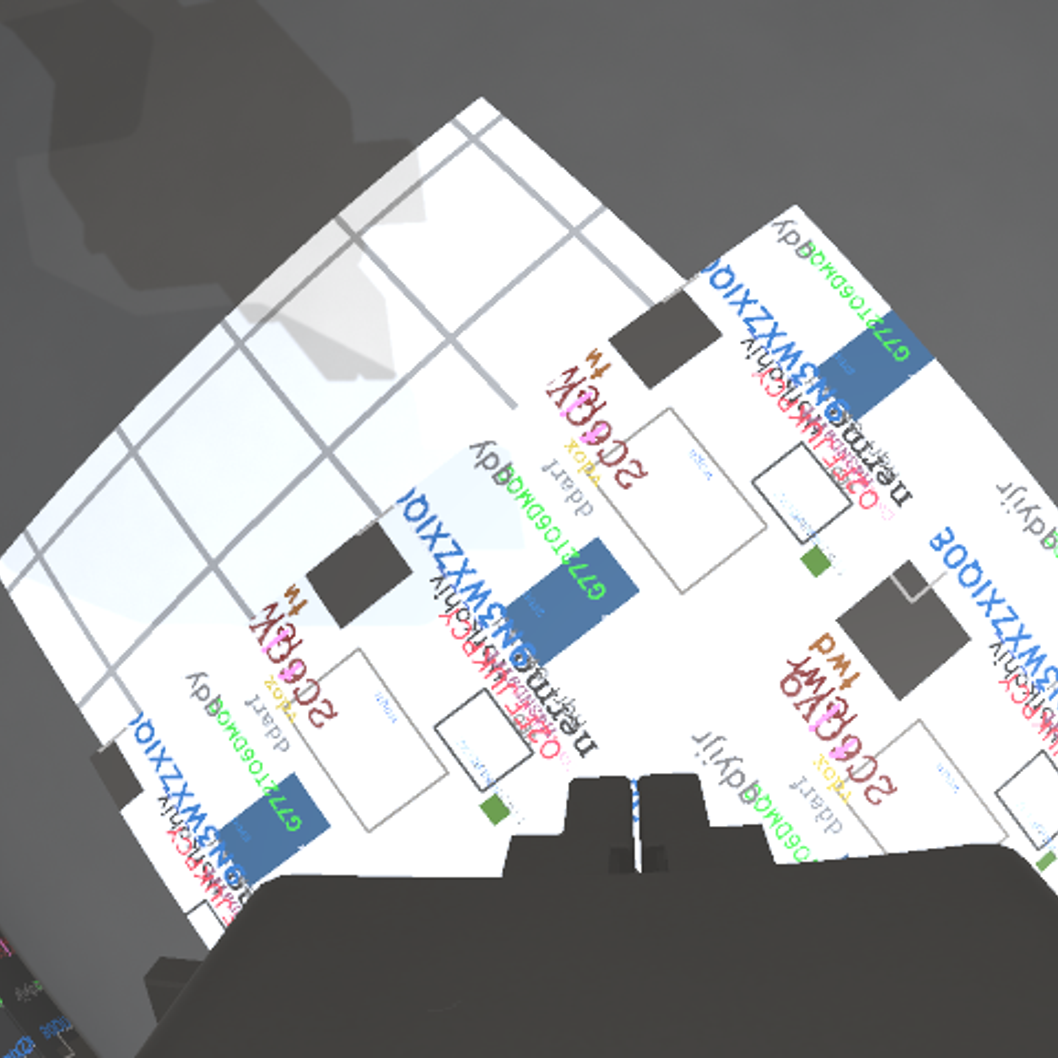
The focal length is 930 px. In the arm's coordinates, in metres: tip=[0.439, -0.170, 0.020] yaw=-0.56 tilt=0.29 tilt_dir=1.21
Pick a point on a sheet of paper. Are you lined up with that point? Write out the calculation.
Sheet of paper: pixel (673, 618)
Where the gripper would land: (655, 767)
Gap right in the picture ≈ 0.007 m
Gap up in the picture ≈ 0.043 m
Picture right, in the arm's axes = (cos(yaw), sin(yaw)) = (cos(-0.56), sin(-0.56)) = (0.847, -0.531)
Picture up, in the arm's axes = (-sin(yaw), cos(yaw)) = (0.531, 0.847)
Move = gap right × picture right + gap up × picture up = 0.007 × (0.847, -0.531) + 0.043 × (0.531, 0.847) = (0.029, 0.033) m
Target = tip + move = (0.439, -0.170) + (0.029, 0.033) = (0.468, -0.137) m
Length of the move = √(0.029² + 0.033²) = 0.044 m
Lined up (within 0.02 m)? 0.044 ≥ 0.02, so no
